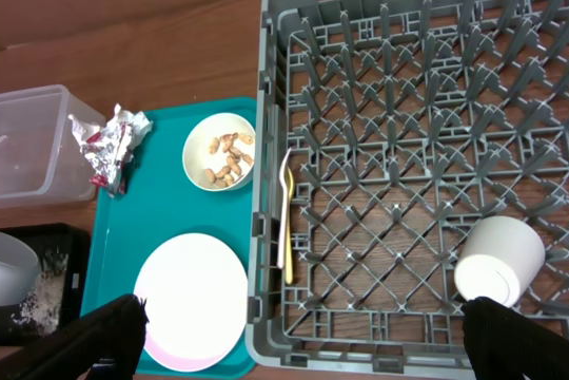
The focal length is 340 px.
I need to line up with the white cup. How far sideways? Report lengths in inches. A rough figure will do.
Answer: Right by 7 inches
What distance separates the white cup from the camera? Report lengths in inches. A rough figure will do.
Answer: 12 inches
